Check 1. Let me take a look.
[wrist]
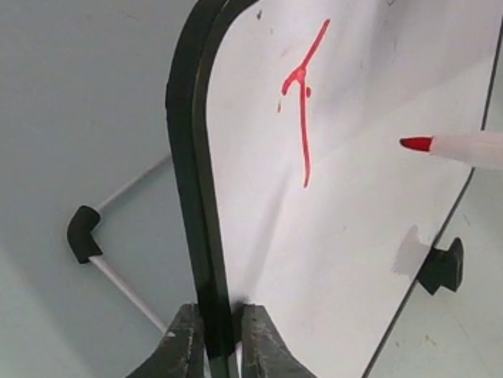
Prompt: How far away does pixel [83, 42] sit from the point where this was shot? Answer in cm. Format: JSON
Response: {"estimate_cm": 32.7}

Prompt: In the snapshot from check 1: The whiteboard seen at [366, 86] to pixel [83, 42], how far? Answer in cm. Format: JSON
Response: {"estimate_cm": 19.0}

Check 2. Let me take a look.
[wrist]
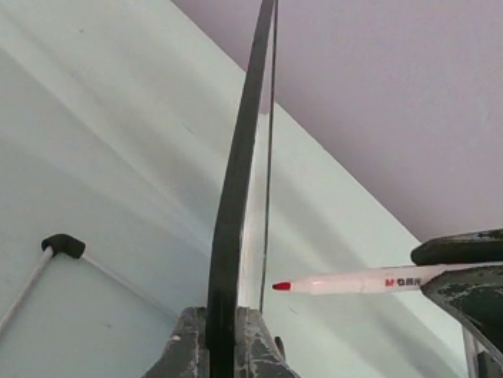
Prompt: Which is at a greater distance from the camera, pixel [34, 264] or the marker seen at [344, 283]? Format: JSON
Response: {"estimate": "pixel [34, 264]"}

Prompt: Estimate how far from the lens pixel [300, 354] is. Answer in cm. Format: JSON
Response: {"estimate_cm": 45.0}

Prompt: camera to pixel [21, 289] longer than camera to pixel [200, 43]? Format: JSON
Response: {"estimate": false}

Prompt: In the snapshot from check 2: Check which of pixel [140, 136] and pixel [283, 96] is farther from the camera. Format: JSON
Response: {"estimate": "pixel [283, 96]"}

